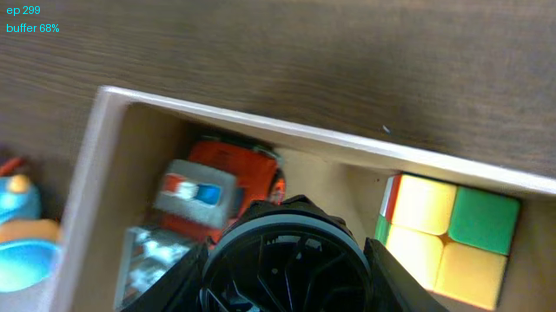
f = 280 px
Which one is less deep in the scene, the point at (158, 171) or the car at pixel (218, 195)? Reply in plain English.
That's the car at pixel (218, 195).
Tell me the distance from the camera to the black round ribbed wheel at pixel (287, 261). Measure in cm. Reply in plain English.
Depth: 8.0 cm.
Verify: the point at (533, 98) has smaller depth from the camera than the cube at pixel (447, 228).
nope
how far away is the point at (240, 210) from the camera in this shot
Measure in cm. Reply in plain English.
Maybe 15.0 cm.
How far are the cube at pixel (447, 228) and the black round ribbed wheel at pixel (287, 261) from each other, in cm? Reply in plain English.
8.9 cm
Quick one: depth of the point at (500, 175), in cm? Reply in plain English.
I'd estimate 8.4 cm.
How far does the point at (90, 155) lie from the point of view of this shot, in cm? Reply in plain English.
I'd say 12.6 cm.
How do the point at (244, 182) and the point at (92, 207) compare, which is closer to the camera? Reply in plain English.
I'd say the point at (92, 207).
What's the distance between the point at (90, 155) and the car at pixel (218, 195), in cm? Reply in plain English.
roughly 6.0 cm
